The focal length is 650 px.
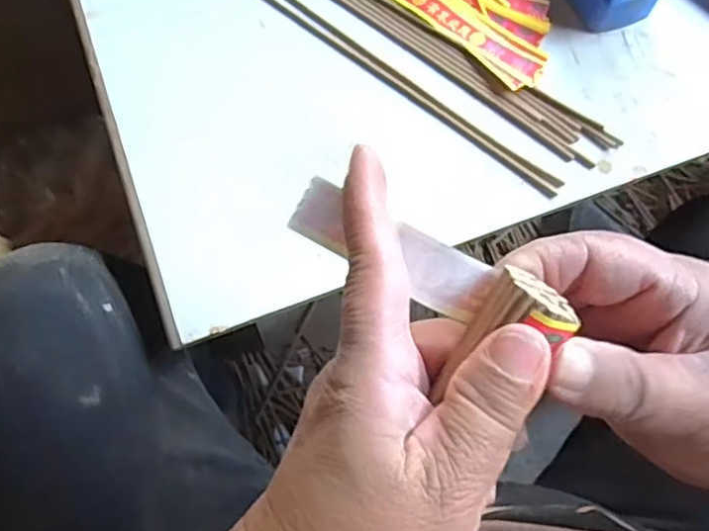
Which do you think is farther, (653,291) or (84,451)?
(84,451)

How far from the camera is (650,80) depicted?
0.442 metres

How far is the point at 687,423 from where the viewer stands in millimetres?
193

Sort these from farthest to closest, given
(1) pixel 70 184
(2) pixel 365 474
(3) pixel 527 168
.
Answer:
(1) pixel 70 184 > (3) pixel 527 168 > (2) pixel 365 474

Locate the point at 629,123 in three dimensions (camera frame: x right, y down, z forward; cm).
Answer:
(18.1, -9.5, 43.1)

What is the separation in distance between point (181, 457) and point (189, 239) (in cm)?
13.0

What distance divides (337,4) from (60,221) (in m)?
0.450

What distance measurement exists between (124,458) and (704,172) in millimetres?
836

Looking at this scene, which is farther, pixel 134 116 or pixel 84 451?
pixel 134 116

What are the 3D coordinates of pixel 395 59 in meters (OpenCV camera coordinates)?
(0.028, -0.142, 0.442)

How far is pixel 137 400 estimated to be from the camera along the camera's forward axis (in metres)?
0.386

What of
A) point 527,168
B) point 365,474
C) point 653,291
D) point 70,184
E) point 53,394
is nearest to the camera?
point 365,474

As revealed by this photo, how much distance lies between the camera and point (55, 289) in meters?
0.381

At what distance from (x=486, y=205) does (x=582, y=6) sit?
0.160 meters

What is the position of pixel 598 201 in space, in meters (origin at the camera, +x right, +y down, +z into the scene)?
(0.324, -0.088, 0.877)

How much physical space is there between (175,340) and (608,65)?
0.337 m

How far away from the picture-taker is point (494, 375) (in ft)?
0.601

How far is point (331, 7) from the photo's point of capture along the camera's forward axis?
0.453 metres

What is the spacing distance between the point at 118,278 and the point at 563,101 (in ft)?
1.050

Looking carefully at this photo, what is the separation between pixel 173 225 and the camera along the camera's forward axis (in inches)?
15.98

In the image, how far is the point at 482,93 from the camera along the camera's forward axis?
17.01 inches

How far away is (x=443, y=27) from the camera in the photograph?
0.444 meters

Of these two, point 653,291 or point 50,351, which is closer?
point 653,291
